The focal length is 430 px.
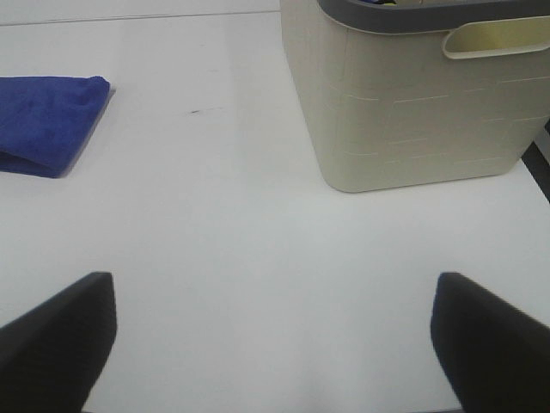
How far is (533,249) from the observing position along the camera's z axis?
0.410 metres

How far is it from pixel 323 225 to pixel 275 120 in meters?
0.166

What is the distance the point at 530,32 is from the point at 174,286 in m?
0.359

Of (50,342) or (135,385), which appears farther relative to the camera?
(135,385)

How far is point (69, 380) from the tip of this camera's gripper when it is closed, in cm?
5.3

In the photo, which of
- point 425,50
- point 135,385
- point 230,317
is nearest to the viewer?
point 425,50

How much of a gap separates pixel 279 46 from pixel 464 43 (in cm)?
33.8

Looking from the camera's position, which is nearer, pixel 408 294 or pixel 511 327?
pixel 511 327

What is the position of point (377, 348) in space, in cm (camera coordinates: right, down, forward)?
(8.3, 12.7, 35.0)

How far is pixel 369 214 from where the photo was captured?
437 mm

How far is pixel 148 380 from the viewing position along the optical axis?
335 millimetres

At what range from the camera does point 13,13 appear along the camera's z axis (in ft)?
2.286

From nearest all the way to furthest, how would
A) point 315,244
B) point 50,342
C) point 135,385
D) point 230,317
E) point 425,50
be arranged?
point 50,342, point 425,50, point 135,385, point 230,317, point 315,244

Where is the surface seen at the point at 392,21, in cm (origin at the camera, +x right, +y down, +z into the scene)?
(7.4, -10.8, 27.5)

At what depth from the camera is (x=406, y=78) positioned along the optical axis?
0.324 metres

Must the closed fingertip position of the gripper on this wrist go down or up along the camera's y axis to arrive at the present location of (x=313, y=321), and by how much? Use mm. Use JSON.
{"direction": "down", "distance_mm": 78}

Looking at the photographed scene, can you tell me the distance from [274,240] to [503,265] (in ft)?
0.695

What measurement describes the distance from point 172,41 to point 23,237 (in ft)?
1.180

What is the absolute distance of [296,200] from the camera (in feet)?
1.470

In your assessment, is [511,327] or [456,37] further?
[456,37]

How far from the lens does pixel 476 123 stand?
38.2cm

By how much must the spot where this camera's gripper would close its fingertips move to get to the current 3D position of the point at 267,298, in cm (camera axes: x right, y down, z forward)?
(-0.7, 6.2, 25.8)

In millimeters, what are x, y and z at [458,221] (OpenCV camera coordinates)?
(182, 30, 431)

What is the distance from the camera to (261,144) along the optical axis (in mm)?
502

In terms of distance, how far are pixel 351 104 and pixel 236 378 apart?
0.768 ft

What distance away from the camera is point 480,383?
99mm

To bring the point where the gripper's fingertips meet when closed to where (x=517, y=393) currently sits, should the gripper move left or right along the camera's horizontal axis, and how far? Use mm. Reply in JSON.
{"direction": "right", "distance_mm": 48}
